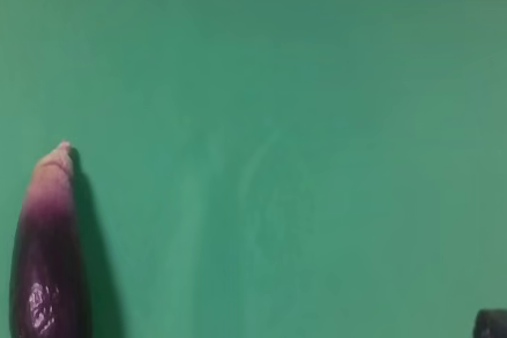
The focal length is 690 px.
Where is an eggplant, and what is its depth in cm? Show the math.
Pixel: (50, 305)
Edge pixels: (12, 267), (82, 261)
Size in pixels = sqrt((82 - 12)^2 + (267 - 261)^2) = 70 px
Real size ≈ 3.7 cm
Distance from the camera = focal length * real size / size in pixels = 690 * 3.7 / 70 = 36.5 cm
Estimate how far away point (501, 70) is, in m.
0.54
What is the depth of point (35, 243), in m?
0.37
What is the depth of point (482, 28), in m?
0.57
